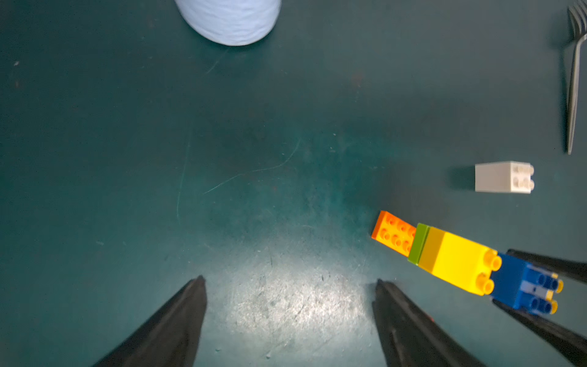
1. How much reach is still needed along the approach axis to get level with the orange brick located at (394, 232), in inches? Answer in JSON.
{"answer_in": 4.4}
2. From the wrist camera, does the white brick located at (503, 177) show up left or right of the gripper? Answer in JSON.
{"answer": "right"}
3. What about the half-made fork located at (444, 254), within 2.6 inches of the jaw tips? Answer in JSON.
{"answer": false}
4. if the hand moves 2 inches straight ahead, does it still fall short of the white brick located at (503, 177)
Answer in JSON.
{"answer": true}
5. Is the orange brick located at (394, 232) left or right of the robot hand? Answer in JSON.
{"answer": "right"}
